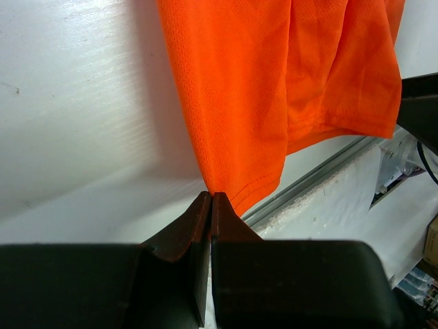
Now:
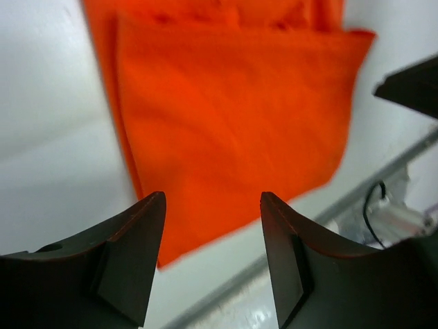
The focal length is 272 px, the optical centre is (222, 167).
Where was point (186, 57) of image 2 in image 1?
out of view
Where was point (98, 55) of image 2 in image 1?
out of view
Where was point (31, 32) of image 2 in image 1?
out of view
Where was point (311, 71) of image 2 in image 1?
out of view
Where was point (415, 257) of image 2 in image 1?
on the gripper
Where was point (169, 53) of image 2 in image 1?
out of view
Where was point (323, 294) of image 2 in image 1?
on the gripper
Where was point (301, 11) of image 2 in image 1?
out of view
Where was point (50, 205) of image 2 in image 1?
out of view
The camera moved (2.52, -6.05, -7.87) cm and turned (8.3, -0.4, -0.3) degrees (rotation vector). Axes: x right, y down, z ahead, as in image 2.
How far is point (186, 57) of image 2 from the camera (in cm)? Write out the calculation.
Match in image 1: out of view, so can't triangulate
Depth by eye ~ 19.0 cm
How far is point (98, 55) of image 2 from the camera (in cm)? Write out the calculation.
Match in image 1: out of view, so can't triangulate
Depth by eye ~ 17.2 cm
